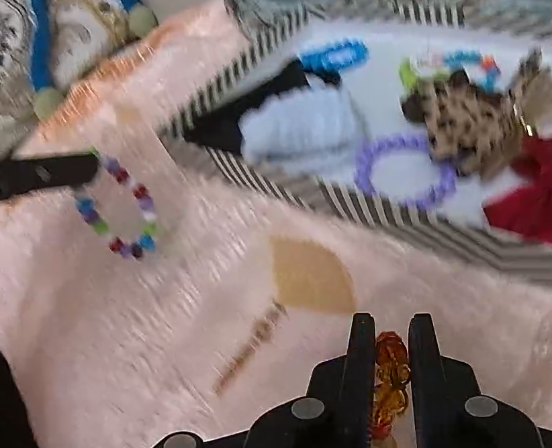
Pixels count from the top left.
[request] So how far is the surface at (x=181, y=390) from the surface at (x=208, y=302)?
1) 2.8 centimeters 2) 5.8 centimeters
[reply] 2
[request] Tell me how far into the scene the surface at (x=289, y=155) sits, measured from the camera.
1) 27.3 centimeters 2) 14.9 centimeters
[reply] 1
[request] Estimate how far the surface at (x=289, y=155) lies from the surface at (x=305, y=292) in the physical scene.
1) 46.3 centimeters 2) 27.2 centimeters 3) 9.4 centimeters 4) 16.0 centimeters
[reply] 3
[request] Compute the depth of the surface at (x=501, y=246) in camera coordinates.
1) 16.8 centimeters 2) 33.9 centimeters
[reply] 1
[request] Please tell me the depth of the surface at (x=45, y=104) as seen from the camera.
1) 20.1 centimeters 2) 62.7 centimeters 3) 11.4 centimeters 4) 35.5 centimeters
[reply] 2
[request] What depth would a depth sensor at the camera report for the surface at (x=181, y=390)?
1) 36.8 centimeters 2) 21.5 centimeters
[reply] 2
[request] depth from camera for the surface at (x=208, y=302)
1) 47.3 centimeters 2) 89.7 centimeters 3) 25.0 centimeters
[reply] 3
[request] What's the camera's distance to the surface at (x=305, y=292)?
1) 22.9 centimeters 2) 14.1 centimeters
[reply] 1
